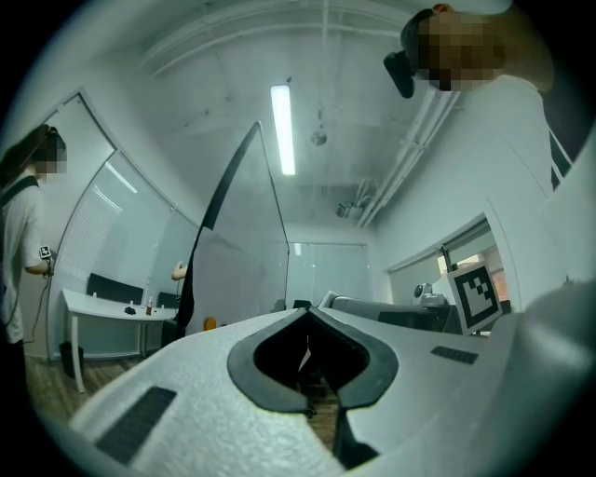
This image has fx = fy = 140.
So how far away from us is the spot at pixel [291, 252] in this picture in cm? Answer in a sentence.
Answer:
Its depth is about 283 cm.
Find the real distance, not the image one, between the spot at pixel [386, 280] and the spot at pixel [291, 252]. Use cm. Tell me briefly.
Answer:
About 200 cm apart.
Along the camera's optical axis, how much farther is the spot at pixel [276, 172] than the spot at pixel [286, 265] in cm? Tell me briefly.
Answer:
by 158 cm
Which would the camera see as farther away: the spot at pixel [386, 280] or the spot at pixel [412, 177]? Answer in a sentence.
Answer:
The spot at pixel [386, 280] sits farther back.
how much further is the spot at pixel [349, 111] than the spot at pixel [257, 195] from the cam
Use cm. Answer in a sentence.
Answer:
I'd say 112 cm.
Can you measure the spot at pixel [412, 177] to the spot at pixel [286, 265] in cm? Tell me briefly.
Answer:
~235 cm
